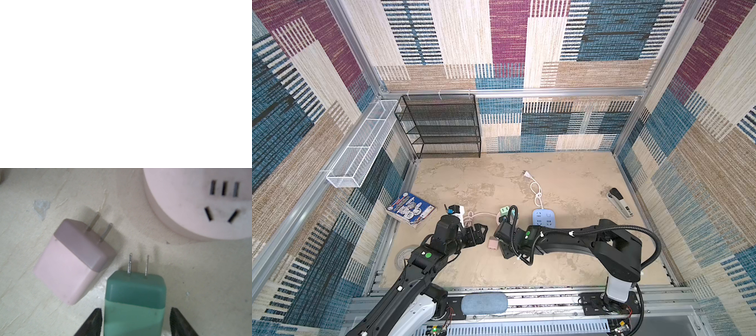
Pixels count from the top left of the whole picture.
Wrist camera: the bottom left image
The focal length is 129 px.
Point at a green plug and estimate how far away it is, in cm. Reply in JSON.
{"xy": [135, 319], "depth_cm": 8.4}
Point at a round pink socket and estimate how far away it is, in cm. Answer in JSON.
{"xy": [183, 182], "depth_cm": 7.6}
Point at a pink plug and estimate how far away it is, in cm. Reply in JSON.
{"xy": [74, 266], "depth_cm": 8.7}
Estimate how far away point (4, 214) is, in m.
0.12
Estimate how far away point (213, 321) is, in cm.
10.4
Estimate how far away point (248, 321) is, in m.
0.10
